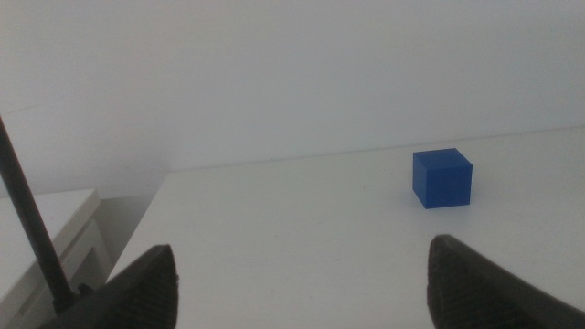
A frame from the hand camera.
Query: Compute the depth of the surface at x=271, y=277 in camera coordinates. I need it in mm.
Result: 402 mm.
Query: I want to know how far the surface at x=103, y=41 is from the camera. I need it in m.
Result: 0.569 m.
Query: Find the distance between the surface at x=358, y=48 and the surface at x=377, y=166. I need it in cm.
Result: 16.9 cm.
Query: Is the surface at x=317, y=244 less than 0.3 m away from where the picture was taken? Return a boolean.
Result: False
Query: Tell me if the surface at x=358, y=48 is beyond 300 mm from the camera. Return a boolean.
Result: True
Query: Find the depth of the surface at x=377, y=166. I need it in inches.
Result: 23.6 in.
